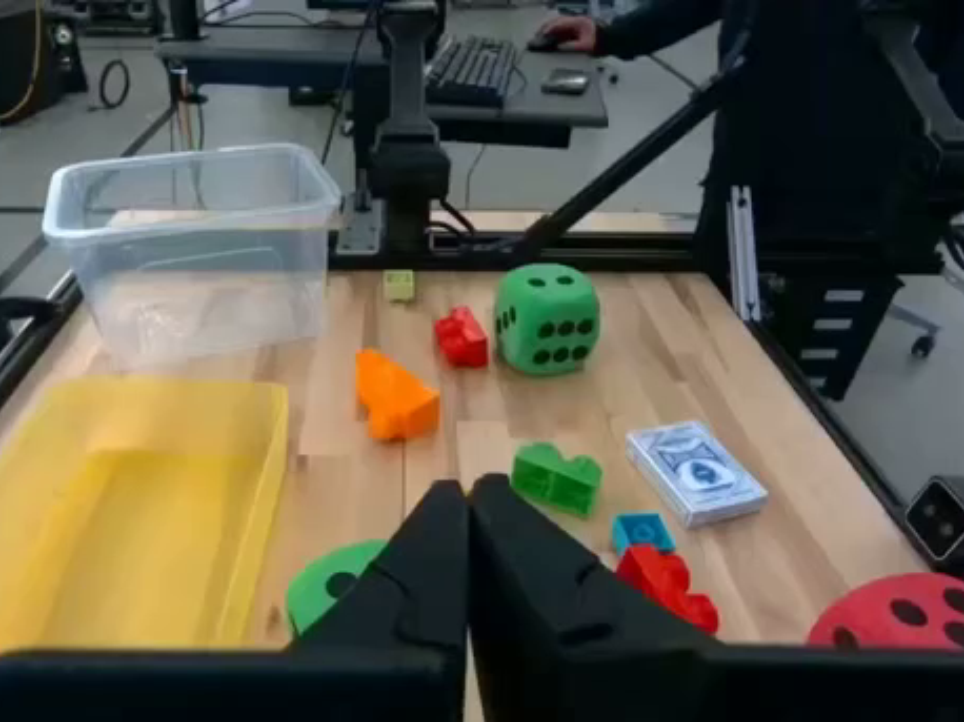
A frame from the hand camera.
> To centre the small blue block at (638, 527) in the shot, which way should the camera pan, left or right?
Right
> Which one would leave more free room on a small plate if set down on it, the white bin at (186, 230) or the green block at (546, 312)?
The green block
> Moving the small blue block at (638, 527) away from the photo's centre by pulling: which side is the puller on, right or left?
Right
> When handing tools across in bottom-to-top image order, which of the small blue block at (638, 527) or the green block at (546, 312) passes over last?
The green block
> Which would use up more space in a suitcase: the green block at (546, 312) or the white bin at (186, 230)?
The white bin
